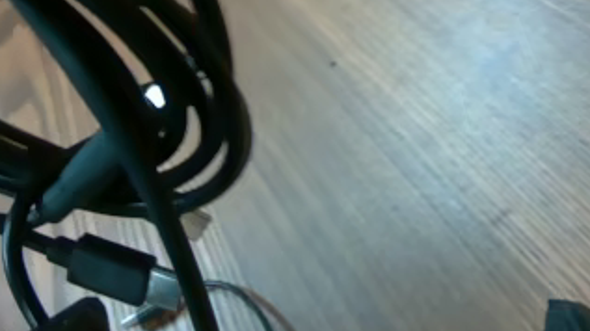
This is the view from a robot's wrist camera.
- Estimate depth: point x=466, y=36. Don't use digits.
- Thirty-three centimetres
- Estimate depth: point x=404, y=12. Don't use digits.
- Thirty-six centimetres
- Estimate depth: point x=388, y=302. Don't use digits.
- Thirty centimetres
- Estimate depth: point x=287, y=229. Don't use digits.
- Thirty-five centimetres
